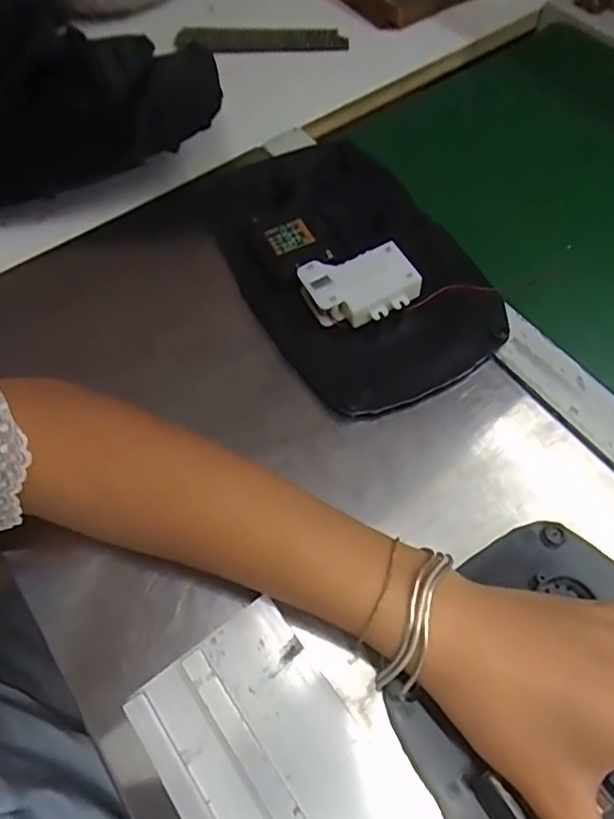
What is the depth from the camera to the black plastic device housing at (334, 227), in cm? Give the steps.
Opposite edges: (259, 161), (441, 391)
Real span parallel to the image plane ≈ 19.9 cm
Span in pixels = √((441 - 259)² + (391 - 161)²) = 293 px
Focal length ≈ 570 px
Distance from the camera = focal length × real span / span in pixels = 570 × 19.9 / 293 = 38.7 cm
